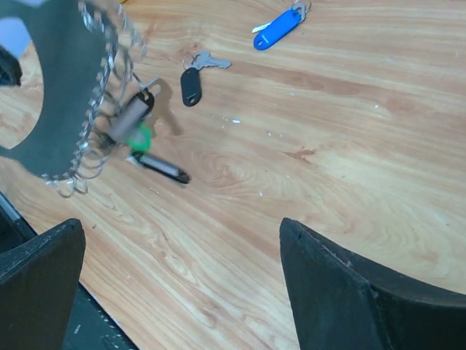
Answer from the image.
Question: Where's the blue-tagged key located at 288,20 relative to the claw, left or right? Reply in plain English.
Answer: Relative to my fingers, the blue-tagged key located at 288,20 is on my right.

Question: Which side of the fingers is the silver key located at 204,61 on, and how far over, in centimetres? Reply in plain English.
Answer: Compared with the fingertips, the silver key located at 204,61 sits off to the side by 3 cm right.

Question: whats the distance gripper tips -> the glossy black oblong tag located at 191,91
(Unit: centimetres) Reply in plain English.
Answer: The gap between the jaw tips and the glossy black oblong tag located at 191,91 is about 25 cm.

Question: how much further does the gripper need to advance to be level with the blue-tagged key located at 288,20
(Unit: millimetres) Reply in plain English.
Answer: Moving straight along its axis, the tool tip reaches the level of the blue-tagged key located at 288,20 after 253 mm.

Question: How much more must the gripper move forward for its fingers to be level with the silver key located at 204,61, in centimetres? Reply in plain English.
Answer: The gripper's remaining advance to be level with the silver key located at 204,61 is 27 cm.

